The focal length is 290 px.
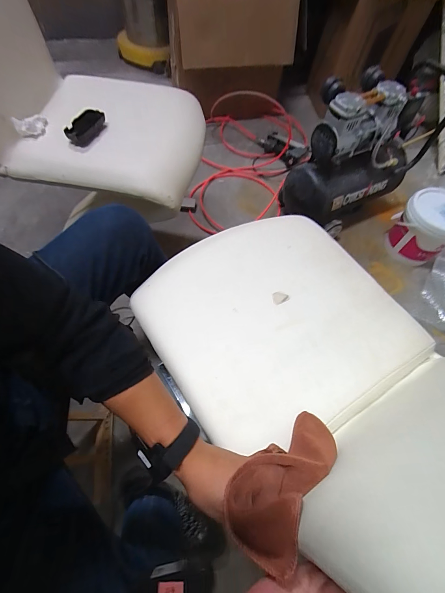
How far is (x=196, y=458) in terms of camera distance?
33.4 centimetres

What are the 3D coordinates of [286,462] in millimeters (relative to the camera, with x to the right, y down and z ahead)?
(74, 193, 322)

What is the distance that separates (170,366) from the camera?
0.47 meters

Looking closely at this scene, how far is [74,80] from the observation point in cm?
82.5

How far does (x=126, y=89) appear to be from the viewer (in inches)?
32.38

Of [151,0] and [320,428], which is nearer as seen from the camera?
[320,428]

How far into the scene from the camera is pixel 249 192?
1259mm

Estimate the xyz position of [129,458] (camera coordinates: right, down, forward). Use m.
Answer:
(-0.252, 0.440, 0.747)

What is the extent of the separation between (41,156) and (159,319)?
501mm

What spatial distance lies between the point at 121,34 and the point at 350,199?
1.50 meters

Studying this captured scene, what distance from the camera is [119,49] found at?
165.8 centimetres

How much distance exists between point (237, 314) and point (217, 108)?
1221 millimetres

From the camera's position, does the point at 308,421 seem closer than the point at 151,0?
Yes

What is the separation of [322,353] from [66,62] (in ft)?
6.99

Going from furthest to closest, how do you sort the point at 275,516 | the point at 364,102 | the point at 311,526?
the point at 364,102
the point at 275,516
the point at 311,526

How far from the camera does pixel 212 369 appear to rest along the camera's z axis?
457mm

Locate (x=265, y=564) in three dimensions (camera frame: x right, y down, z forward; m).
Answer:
(0.042, 0.263, 0.266)

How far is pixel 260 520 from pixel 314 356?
26.9cm

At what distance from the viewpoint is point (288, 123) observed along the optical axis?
1.44 m

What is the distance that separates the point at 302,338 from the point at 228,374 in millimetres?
149

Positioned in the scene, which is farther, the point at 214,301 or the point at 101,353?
the point at 214,301

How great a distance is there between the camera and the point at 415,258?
42.48 inches

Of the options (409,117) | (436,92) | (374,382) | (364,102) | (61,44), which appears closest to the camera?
(374,382)
